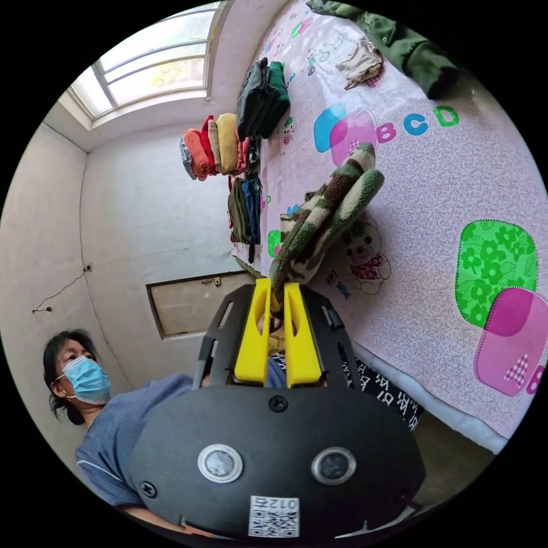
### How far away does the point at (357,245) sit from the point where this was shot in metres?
The point at (357,245) has a depth from the camera of 0.33 m.

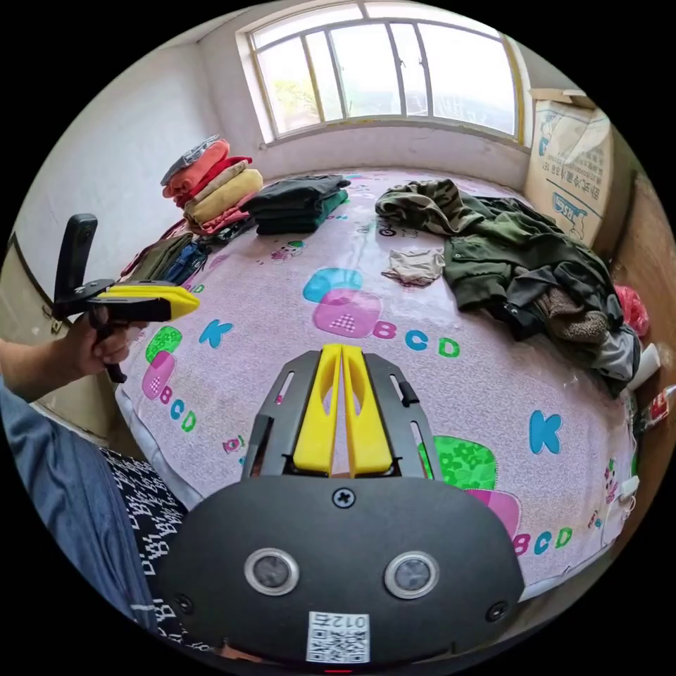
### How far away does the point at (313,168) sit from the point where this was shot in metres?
The point at (313,168) has a depth from the camera of 1.74 m.

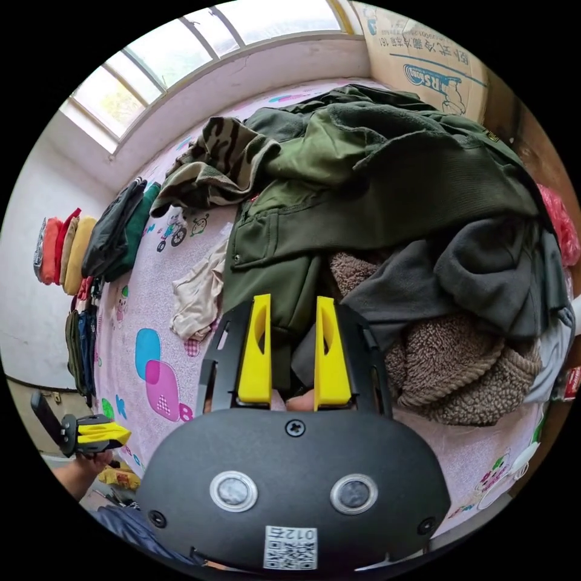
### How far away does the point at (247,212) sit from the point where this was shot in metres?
The point at (247,212) has a depth from the camera of 0.29 m.

